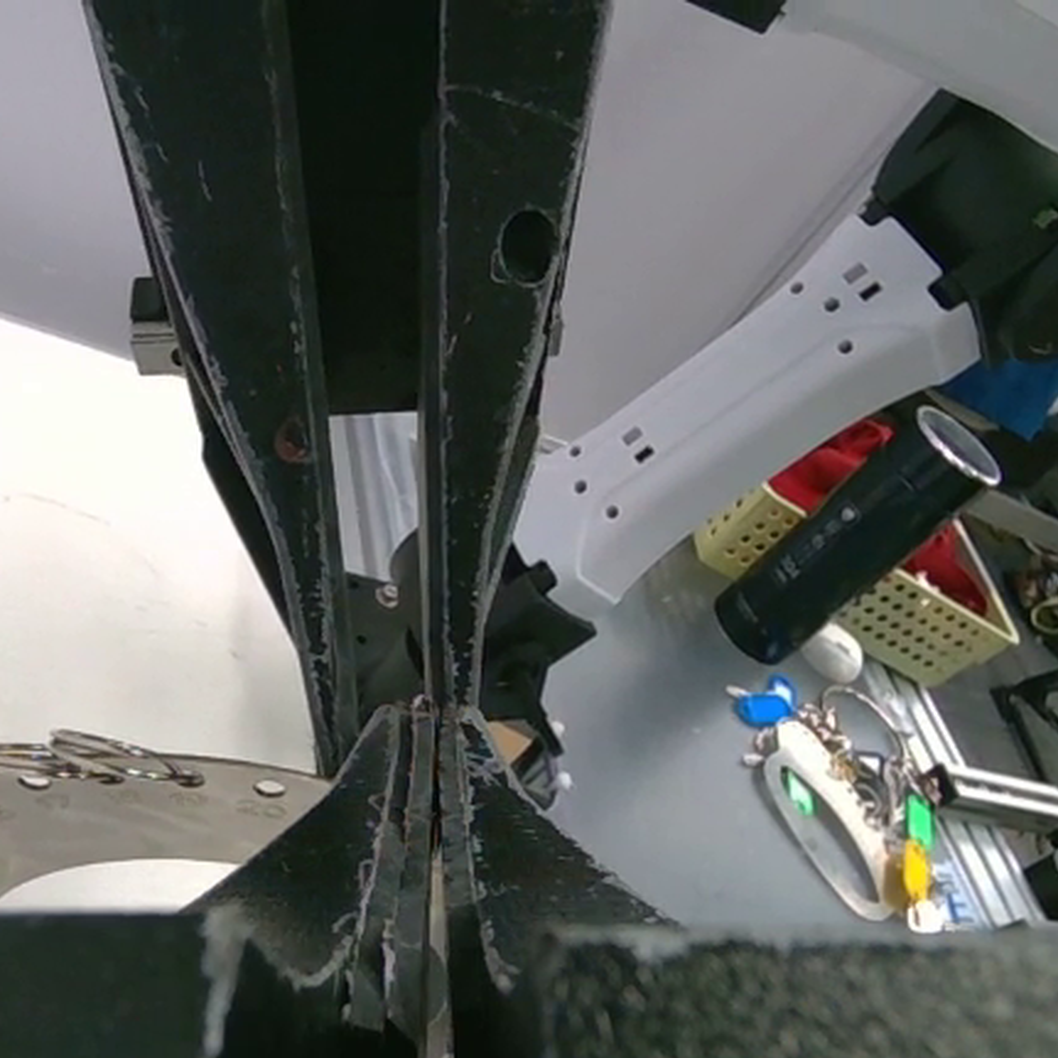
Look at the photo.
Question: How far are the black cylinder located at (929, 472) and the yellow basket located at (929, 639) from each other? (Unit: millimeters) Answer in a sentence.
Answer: The straight-line distance between the black cylinder located at (929, 472) and the yellow basket located at (929, 639) is 240 millimeters.

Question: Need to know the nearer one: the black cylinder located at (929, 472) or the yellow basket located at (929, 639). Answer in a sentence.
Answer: Looking at the black cylinder located at (929, 472) and the yellow basket located at (929, 639), what sits nearer the lens is the black cylinder.

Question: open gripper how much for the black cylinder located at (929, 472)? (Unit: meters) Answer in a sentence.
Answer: The black cylinder located at (929, 472) has a width of 0.063 meters.

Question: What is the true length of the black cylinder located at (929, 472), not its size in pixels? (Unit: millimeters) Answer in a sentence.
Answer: The longest measurement of the black cylinder located at (929, 472) is around 211 millimeters.

